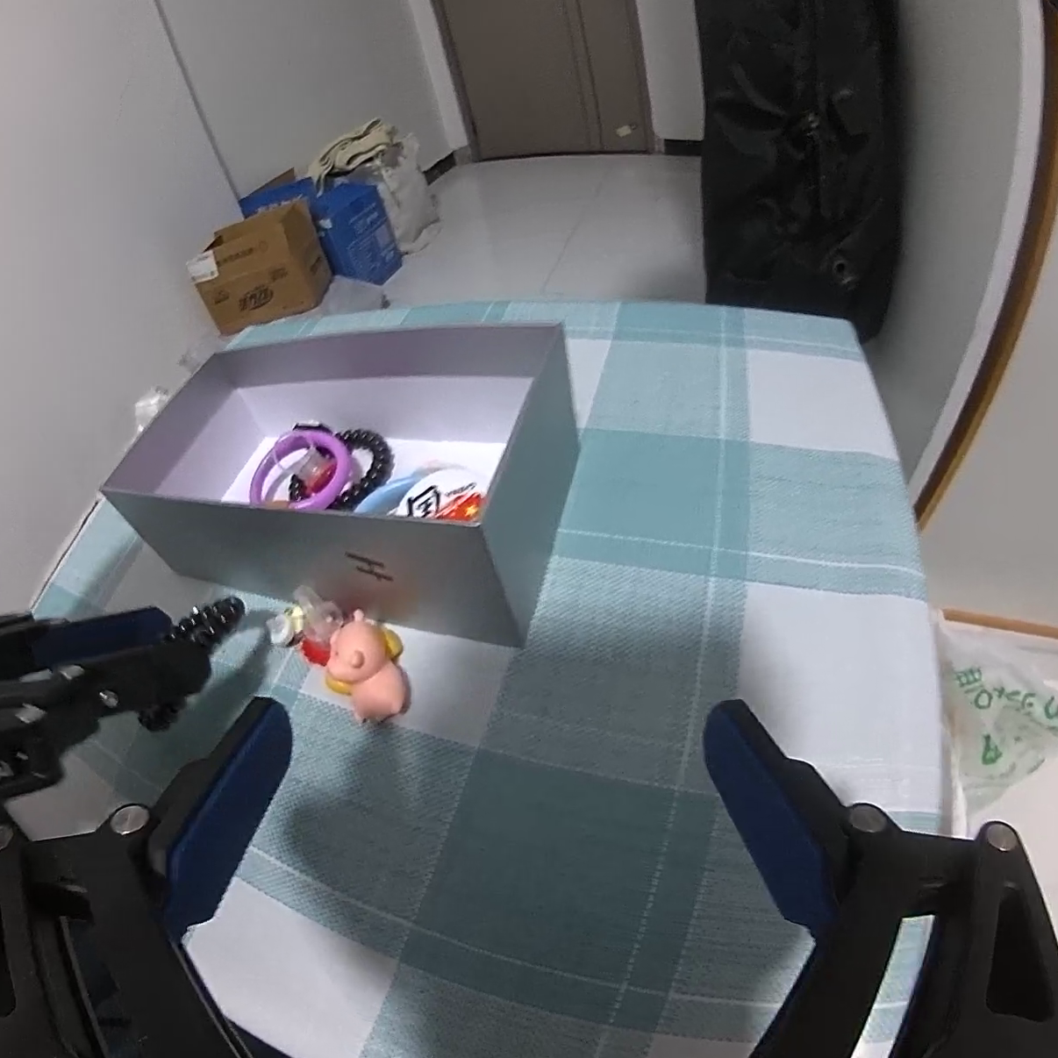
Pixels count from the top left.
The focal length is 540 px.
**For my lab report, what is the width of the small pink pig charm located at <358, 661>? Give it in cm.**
About 1.8cm.

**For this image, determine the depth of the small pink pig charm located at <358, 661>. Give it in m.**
About 0.163m.

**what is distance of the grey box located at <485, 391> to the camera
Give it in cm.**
About 21.5cm.

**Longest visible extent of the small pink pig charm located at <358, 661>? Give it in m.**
About 0.033m.

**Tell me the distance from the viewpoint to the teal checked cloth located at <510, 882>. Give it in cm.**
About 13.1cm.

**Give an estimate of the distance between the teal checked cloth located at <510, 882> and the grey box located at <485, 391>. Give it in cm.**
About 17.9cm.

